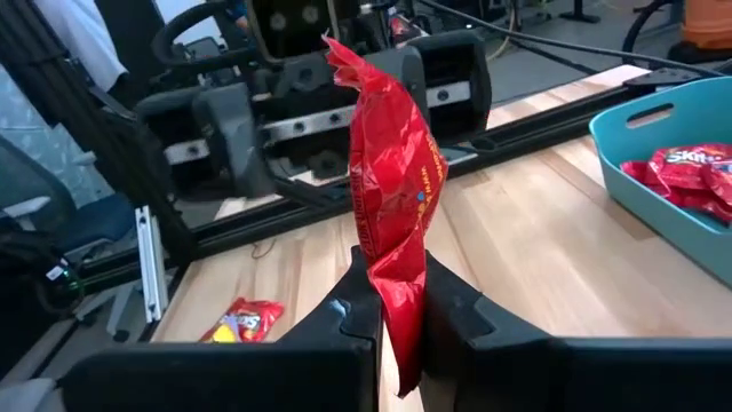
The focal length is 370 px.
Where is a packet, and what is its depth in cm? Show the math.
Position in the image: (397, 165)
Opposite edges: (356, 218), (436, 204)
Span in the image = √((436 − 356)² + (218 − 204)²) = 81 px
Actual span ≈ 1.9 cm
Depth = focal length × actual span / span in the image = 370 × 1.9 / 81 = 8.7 cm
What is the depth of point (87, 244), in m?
1.669
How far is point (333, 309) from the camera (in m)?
0.069
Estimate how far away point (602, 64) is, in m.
2.720
